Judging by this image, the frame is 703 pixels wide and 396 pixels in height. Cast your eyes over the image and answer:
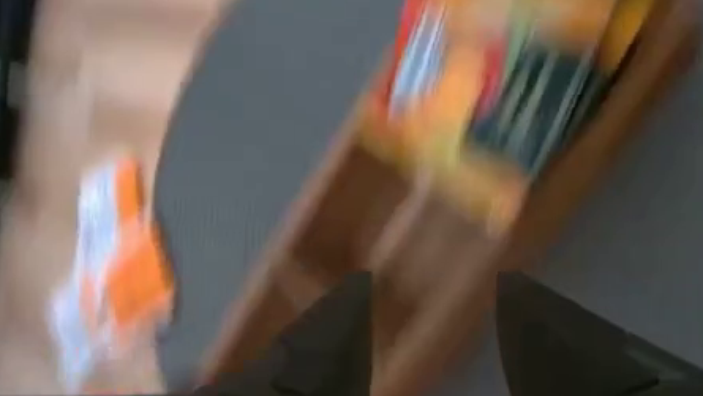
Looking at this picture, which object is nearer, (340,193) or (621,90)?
(621,90)

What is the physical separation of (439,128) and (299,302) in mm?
111

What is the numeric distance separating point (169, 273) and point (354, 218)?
167 millimetres

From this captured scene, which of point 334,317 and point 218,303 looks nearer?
point 334,317

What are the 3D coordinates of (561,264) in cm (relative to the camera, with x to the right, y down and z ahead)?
(8.2, 2.6, 19.3)

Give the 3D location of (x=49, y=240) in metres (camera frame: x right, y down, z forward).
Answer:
(-0.251, 0.036, 0.446)

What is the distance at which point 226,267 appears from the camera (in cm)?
31.0

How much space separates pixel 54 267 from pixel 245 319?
28.9 centimetres

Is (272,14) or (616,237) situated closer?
(616,237)

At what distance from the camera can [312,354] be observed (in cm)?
6.8

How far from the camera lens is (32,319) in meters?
0.455

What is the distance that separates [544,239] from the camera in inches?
7.68

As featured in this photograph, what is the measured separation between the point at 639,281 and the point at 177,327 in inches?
10.63

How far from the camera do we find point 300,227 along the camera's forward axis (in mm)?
213

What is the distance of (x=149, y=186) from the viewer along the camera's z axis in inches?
14.35

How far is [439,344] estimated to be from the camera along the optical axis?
19.1 cm

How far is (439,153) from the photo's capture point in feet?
0.528

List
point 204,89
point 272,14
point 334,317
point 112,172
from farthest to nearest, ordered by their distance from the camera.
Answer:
point 112,172 > point 204,89 > point 272,14 > point 334,317

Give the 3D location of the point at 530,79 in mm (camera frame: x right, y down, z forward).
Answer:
(51, -33, 141)

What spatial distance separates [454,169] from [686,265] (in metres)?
0.090

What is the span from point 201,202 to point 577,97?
25.0 cm

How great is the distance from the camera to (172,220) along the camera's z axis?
344 millimetres

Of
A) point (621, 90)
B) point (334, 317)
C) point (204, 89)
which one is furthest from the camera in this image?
point (204, 89)
